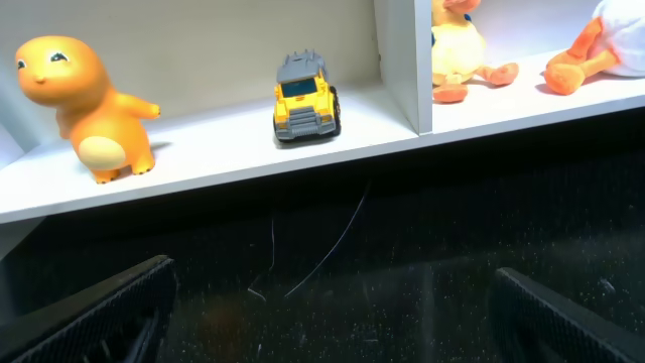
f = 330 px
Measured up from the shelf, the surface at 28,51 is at 13.2 cm.
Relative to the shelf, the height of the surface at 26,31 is 14.3 cm.
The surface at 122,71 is 7.3 cm above the shelf.
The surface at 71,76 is 10.7 cm above the shelf.
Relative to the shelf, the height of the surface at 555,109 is 0.0 cm.
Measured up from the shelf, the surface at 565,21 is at 2.5 cm.
